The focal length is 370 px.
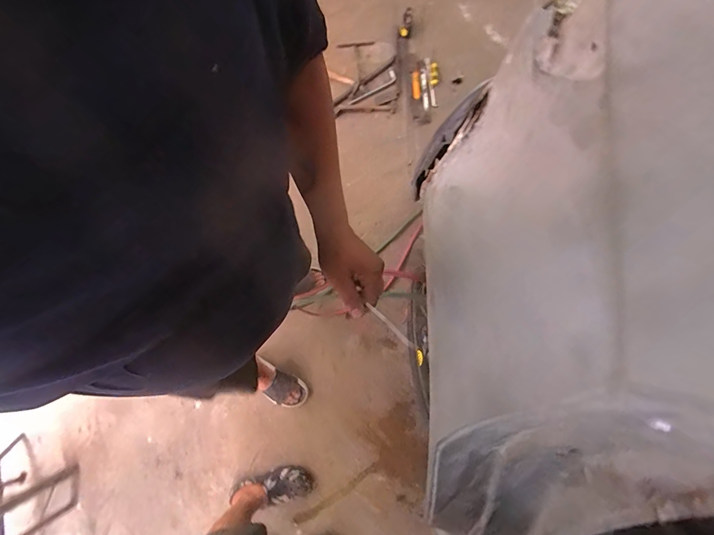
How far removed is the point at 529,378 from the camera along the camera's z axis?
18.52 inches

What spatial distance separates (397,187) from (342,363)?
2.551 feet

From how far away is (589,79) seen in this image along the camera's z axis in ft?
1.401

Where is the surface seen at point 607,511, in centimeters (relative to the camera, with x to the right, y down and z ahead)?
(32.5, 31.7, 47.6)

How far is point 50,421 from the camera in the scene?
54.15 inches

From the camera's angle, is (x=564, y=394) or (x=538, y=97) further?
(x=538, y=97)

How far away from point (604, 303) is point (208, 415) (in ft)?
4.502

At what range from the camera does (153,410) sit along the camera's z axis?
135.5 centimetres

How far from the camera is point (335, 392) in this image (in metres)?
1.382

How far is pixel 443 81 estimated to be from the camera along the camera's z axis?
1.666 meters

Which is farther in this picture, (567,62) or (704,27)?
(567,62)

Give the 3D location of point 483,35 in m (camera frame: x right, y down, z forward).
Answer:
(0.574, -1.051, 1.660)

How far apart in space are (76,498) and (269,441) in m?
0.667

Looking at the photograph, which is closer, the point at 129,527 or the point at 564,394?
the point at 564,394

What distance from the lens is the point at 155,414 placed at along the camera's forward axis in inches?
53.30

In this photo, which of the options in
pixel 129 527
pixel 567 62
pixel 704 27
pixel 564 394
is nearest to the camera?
pixel 704 27

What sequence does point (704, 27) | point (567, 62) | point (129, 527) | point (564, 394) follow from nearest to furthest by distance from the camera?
point (704, 27), point (564, 394), point (567, 62), point (129, 527)

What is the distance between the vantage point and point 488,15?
5.573 ft

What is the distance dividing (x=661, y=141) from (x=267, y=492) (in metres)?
1.362

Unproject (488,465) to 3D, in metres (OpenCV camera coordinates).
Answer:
(0.222, 0.335, 0.619)

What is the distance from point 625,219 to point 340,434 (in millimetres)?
1218

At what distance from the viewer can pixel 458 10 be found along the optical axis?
5.666 ft

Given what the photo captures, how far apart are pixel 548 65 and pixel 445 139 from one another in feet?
2.166
